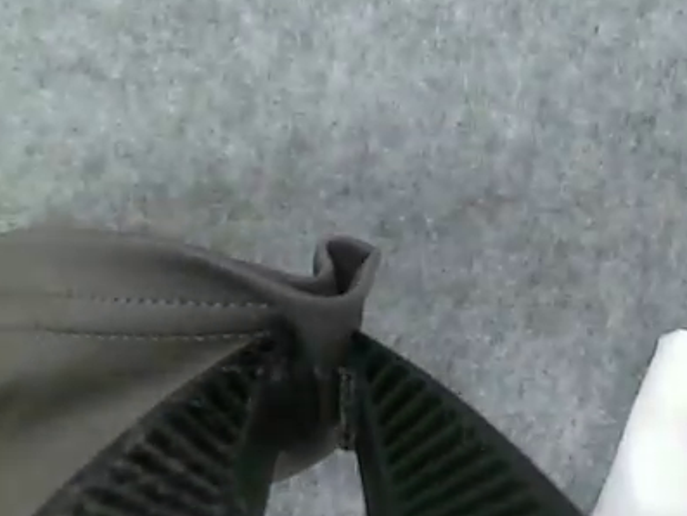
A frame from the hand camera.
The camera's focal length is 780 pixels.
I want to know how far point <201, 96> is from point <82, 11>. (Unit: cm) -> 3.0 centimeters or so.
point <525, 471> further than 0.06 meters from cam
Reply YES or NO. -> YES
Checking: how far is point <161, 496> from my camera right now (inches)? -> Looks like 3.8 inches.
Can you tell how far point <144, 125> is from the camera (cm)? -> It's about 16.8 centimeters away.
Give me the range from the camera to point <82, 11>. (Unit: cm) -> Close to 16.6 centimeters.
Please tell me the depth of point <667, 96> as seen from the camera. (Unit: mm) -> Roughly 172 millimeters from the viewpoint.
